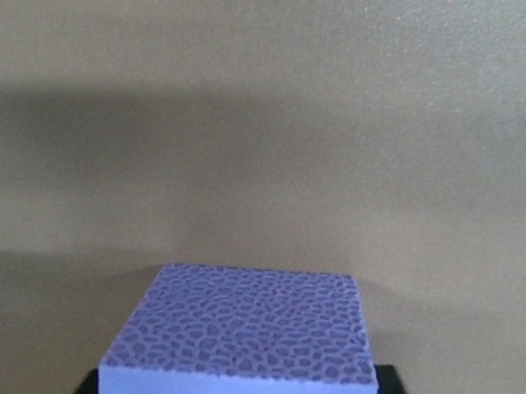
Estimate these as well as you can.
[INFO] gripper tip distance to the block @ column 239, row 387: 50 mm
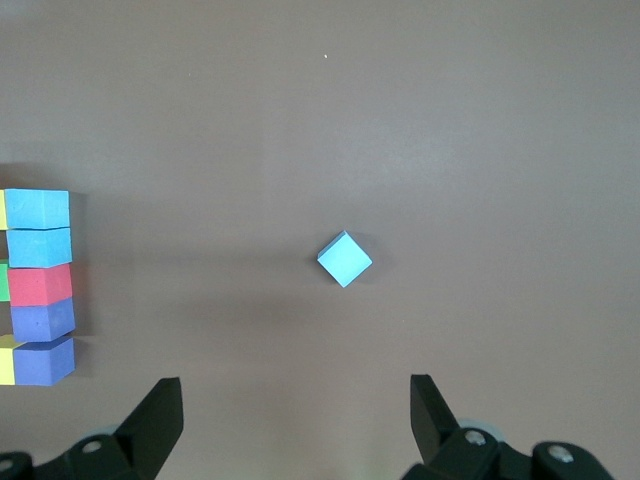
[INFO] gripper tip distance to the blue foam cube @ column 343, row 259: 430 mm
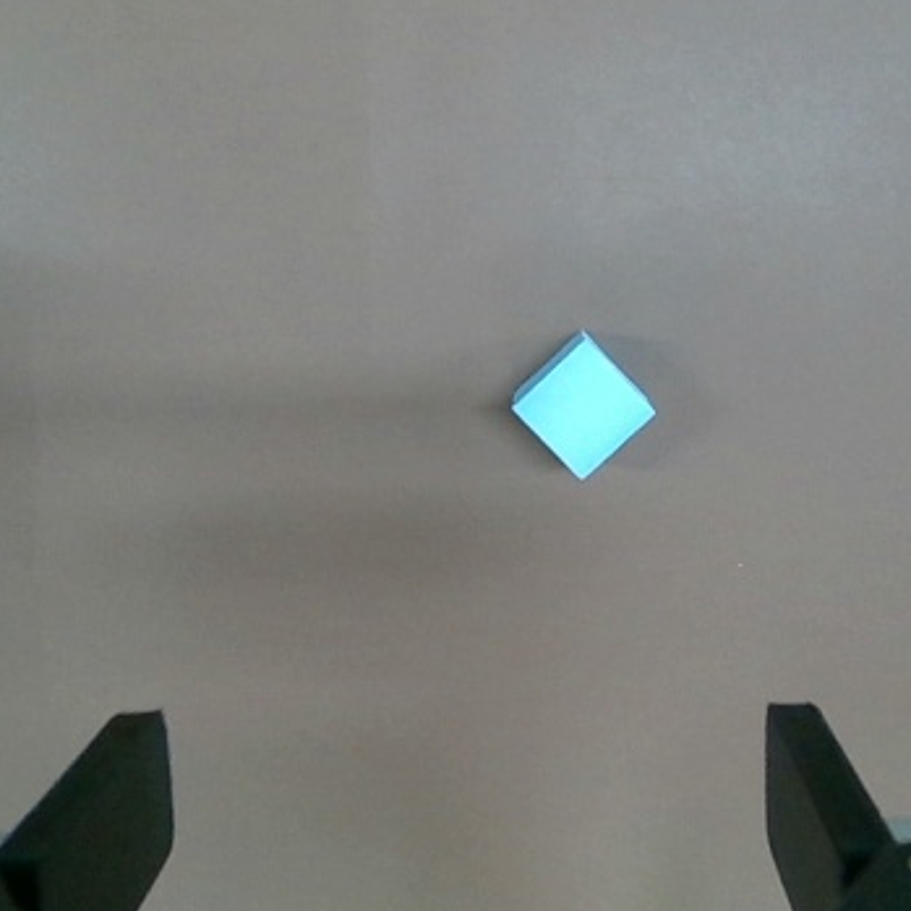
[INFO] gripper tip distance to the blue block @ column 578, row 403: 431 mm
